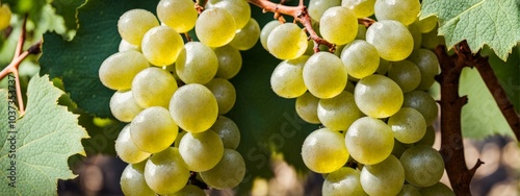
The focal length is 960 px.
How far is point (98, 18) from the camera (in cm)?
47.1
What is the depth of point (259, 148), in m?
0.50
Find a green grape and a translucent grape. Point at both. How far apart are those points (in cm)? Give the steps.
Green grape: pixel (122, 69), depth ≈ 40.5 cm
Translucent grape: pixel (193, 107), depth ≈ 37.7 cm
Offset across the image ≈ 3.6 cm
Depth offset = 40.5 - 37.7 = 2.8 cm
Distance = sqrt(offset across the image^2 + depth offset^2) = sqrt(3.6^2 + 2.8^2) = 4.6 cm
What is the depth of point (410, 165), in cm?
38.9
